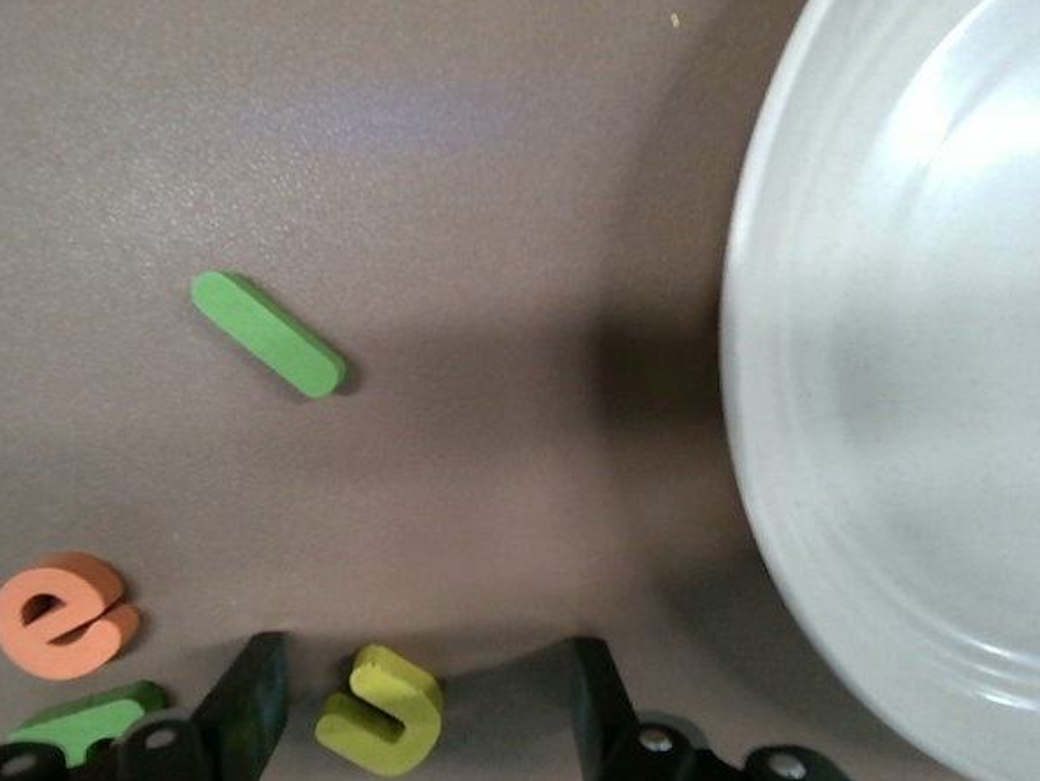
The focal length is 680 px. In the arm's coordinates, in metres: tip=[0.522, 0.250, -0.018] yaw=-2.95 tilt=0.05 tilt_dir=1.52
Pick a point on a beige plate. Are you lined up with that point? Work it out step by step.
Beige plate: pixel (899, 349)
Going straight down, the gripper lands at: (435, 670)
Gap right in the image ≈ 0.093 m
Gap up in the image ≈ 0.078 m
Image right, in the arm's axes = (cos(yaw), sin(yaw)) = (cos(-2.95), sin(-2.95)) = (-0.982, -0.190)
Image up, in the arm's axes = (-sin(yaw), cos(yaw)) = (0.190, -0.982)
Move = gap right * image right + gap up * image up = 0.093 * (-0.982, -0.190) + 0.078 * (0.190, -0.982) = (-0.077, -0.094) m
Goal = tip + move = (0.522, 0.250) + (-0.077, -0.094) = (0.445, 0.156) m
Distance to move = sqrt((-0.077)^2 + (-0.094)^2) = 0.122 m
Lined up (within 0.02 m)? 0.122 >= 0.02, so no
